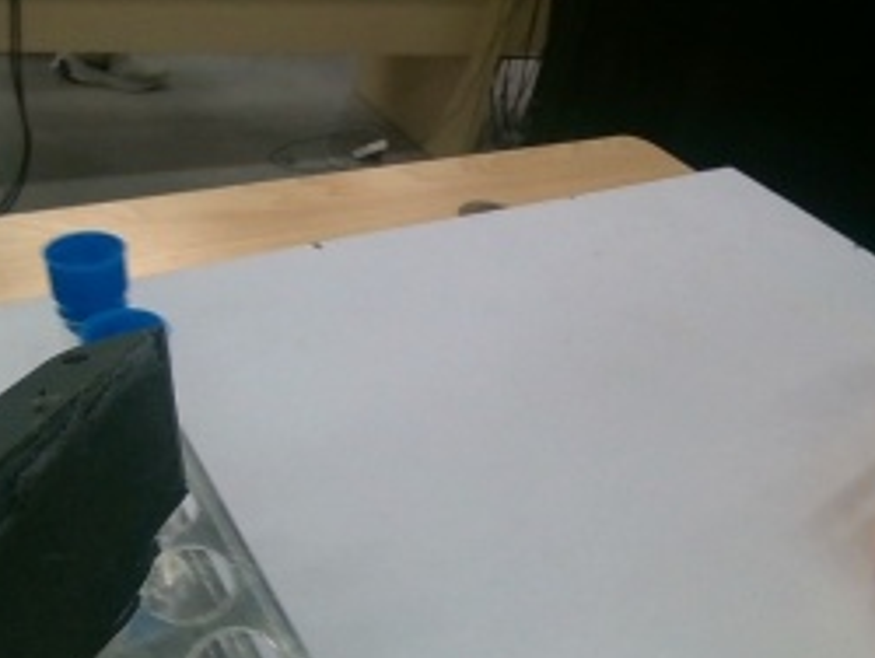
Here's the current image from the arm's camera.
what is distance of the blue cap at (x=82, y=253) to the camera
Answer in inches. 6.4 in
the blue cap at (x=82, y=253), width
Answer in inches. 0.6 in
